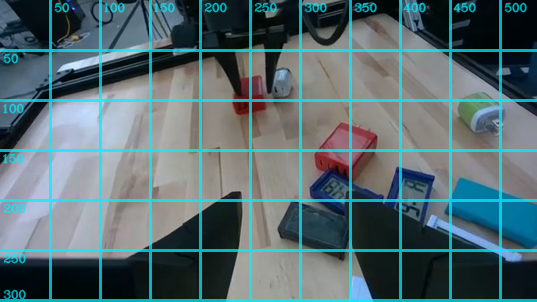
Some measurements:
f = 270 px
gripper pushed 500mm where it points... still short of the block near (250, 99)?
Nope.

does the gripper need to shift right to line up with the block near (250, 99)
Nope.

